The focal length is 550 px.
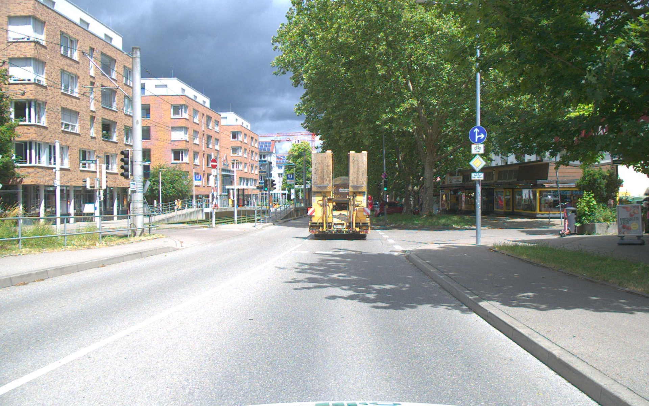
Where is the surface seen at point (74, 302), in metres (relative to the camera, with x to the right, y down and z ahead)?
(-3.90, 1.50, 8.36)

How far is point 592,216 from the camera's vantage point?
21955 millimetres

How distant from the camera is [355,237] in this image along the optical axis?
25.2 meters

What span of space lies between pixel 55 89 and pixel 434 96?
92.4ft

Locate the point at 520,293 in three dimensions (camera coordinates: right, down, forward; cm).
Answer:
(293, 137, 837)

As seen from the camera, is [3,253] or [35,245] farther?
[35,245]

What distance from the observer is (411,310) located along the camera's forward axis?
7.87 m

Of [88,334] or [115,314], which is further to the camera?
[115,314]

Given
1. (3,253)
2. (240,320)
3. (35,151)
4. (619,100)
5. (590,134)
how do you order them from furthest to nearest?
(35,151) → (3,253) → (590,134) → (619,100) → (240,320)

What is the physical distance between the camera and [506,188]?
43.5 meters

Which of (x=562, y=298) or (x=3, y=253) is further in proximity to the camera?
(x=3, y=253)

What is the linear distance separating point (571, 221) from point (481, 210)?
29.4 m

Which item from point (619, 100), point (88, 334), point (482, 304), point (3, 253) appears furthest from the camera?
point (3, 253)

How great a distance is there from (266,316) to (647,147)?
589 centimetres

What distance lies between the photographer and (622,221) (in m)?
16.9

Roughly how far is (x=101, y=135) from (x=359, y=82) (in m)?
26.8

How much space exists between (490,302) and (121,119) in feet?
164

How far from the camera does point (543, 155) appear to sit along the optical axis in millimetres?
10016

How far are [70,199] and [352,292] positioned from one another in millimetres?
40113

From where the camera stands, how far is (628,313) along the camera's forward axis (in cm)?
679

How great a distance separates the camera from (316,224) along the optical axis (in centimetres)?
2226

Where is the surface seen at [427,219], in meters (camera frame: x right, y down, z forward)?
(6.70, 1.32, 37.48)

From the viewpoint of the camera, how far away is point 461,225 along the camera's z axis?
34634mm
